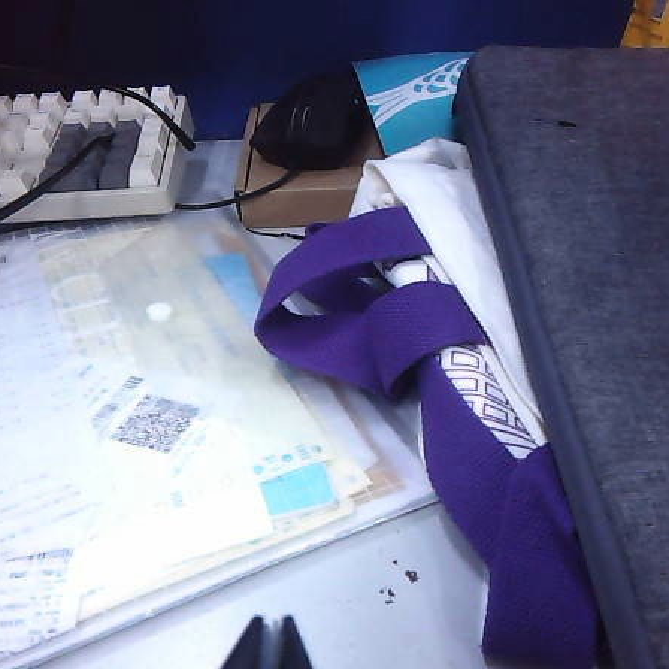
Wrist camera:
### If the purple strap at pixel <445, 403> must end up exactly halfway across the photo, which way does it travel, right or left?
left

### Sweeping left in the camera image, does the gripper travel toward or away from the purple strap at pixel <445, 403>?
away from

